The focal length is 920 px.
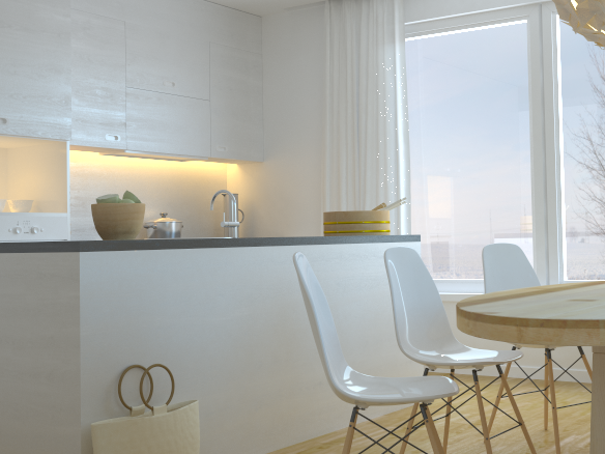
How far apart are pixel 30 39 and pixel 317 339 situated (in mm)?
3352

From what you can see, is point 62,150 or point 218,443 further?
point 62,150

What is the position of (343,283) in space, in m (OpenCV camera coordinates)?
(0.21, 0.28, 4.59)

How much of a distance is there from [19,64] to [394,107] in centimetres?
255

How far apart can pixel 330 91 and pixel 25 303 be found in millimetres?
3752

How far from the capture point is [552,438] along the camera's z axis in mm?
4150

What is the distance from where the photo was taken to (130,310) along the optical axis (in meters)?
3.49

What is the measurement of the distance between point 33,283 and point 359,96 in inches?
142

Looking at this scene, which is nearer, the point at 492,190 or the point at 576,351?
the point at 576,351

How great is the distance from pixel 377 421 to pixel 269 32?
3617 mm

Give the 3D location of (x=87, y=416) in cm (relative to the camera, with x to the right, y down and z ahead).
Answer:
(-75, 66, 333)

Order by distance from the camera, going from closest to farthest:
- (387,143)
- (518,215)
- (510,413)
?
1. (510,413)
2. (518,215)
3. (387,143)

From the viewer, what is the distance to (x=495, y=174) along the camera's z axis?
6.14 meters

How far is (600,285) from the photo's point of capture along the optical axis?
362cm

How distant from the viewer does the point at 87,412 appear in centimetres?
333

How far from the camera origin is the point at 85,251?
3.33 metres

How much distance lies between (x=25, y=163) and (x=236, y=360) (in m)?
2.50

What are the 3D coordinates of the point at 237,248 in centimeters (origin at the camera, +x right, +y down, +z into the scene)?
(-27, 9, 397)

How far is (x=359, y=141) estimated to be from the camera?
6.58 m

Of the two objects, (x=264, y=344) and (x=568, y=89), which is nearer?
(x=264, y=344)

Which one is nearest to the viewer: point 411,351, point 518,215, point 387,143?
point 411,351

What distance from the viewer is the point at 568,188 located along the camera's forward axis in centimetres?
583

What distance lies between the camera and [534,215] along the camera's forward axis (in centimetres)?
595
